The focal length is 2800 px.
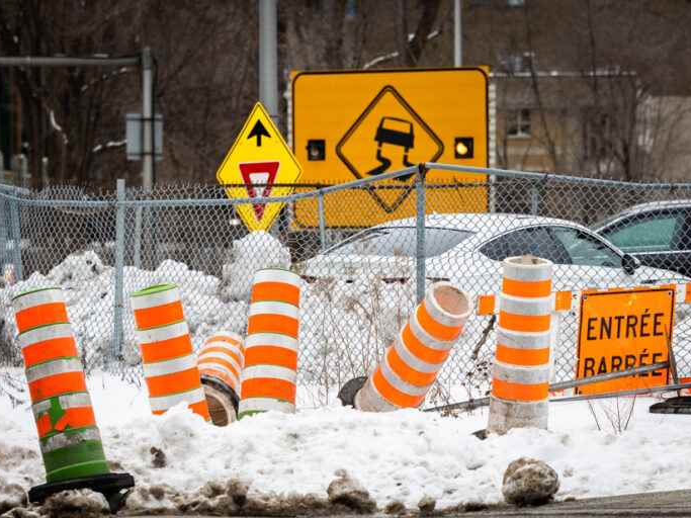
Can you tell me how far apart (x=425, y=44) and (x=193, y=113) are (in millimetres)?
13758

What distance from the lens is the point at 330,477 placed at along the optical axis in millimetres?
13062

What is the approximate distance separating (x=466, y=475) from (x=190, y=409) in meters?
2.42

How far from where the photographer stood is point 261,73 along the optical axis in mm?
31901

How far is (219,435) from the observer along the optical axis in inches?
547

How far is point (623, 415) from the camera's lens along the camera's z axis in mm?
17135

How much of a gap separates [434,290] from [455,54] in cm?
4778

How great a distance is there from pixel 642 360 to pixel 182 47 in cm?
5040

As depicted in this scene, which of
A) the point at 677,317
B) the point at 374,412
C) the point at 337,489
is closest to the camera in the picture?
the point at 337,489

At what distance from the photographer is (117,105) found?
72.0 meters

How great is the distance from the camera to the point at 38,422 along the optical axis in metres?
13.3

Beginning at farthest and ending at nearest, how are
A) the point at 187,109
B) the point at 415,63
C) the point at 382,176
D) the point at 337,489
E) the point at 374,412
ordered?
the point at 187,109, the point at 415,63, the point at 382,176, the point at 374,412, the point at 337,489

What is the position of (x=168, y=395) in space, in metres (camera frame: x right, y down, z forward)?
(-1.00, 0.77, 15.79)

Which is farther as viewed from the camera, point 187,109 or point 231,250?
point 187,109

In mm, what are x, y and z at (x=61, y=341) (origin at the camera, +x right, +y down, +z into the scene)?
(-1386, 402, 13625)

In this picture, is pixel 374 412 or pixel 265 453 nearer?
pixel 265 453

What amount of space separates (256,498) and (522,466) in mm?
1251

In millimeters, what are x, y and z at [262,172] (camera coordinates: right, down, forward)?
(-870, -907, 29308)

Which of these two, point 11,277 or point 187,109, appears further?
point 187,109

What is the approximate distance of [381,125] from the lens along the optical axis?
3278 centimetres

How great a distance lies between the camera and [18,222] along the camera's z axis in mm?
24780

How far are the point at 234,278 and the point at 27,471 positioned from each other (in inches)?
465

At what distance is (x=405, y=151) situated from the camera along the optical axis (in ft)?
109
